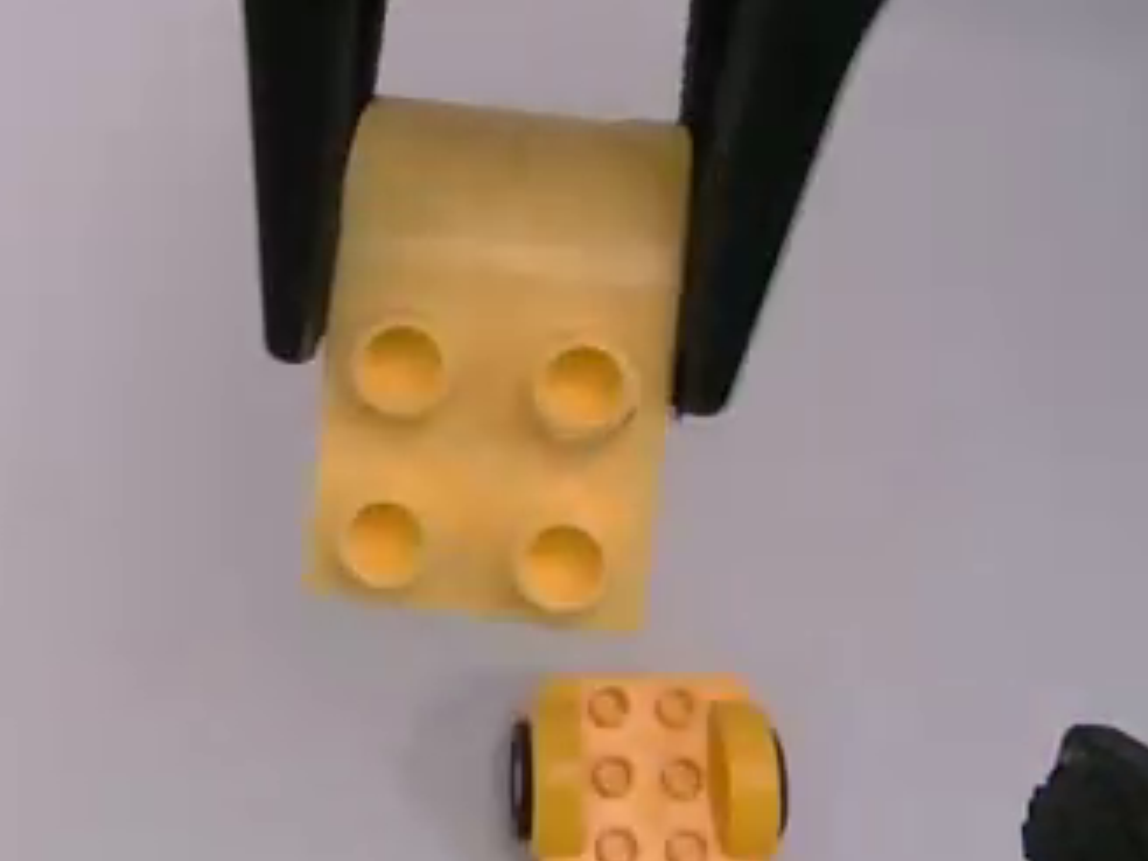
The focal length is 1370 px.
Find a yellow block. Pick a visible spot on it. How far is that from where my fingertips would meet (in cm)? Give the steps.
Where the fingertips would meet: at (393, 803), depth ≈ 9.5 cm
Yellow block: at (509, 274), depth ≈ 12.3 cm
Ahead = object depth - fingertip depth = 12.3 - 9.5 = 2.8 cm
Right of the fingertips ≈ 1.0 cm
Down from the fingertips ≈ -3.7 cm
Straight-line distance = √(ahead² + right² + down²) = √(2.8² + 1.0² + (-3.7)²) = 4.7 cm
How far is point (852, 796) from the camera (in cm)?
33.4
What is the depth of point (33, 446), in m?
0.381
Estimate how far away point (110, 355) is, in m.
0.395
